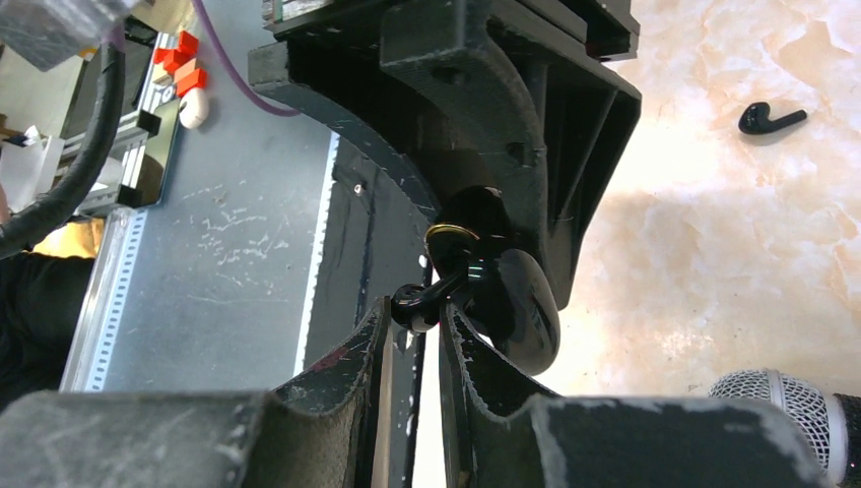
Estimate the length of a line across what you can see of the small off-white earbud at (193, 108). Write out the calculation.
Physical size ≈ 5.5 cm
Edges: (193, 88), (193, 128)
Size in the image = 128 - 88 = 40 px
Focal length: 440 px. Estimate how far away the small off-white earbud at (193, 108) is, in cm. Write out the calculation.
Distance = focal length · physical size / size in the image = 440 · 5.5 / 40 = 60.5 cm
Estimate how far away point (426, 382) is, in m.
0.329
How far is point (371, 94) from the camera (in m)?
0.121
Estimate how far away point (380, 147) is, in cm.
13.3
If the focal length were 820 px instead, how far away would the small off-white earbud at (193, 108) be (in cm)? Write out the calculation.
Distance = focal length · physical size / size in the image = 820 · 5.5 / 40 = 112.8 cm
